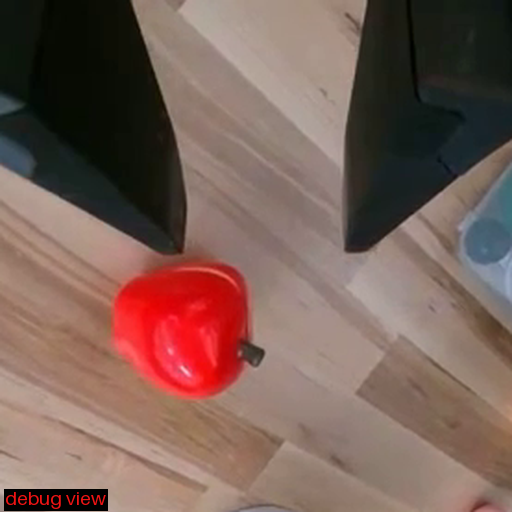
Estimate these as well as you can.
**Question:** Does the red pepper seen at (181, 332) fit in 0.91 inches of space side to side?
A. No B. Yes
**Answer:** A.

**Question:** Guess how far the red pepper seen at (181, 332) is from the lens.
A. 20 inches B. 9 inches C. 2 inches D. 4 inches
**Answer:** B.

